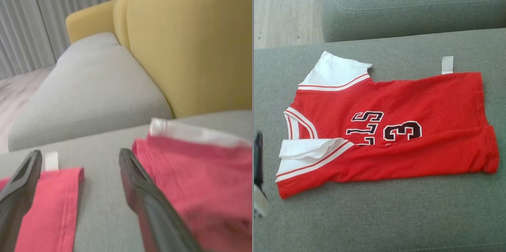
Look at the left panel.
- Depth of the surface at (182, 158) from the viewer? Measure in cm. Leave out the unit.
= 24.1
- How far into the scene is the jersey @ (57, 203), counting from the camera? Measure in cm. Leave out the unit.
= 23.6
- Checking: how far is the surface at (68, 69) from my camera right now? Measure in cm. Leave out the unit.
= 109.8
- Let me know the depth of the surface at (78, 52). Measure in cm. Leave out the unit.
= 165.2
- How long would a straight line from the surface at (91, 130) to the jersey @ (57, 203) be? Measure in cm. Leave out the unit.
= 36.7
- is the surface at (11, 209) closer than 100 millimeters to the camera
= Yep
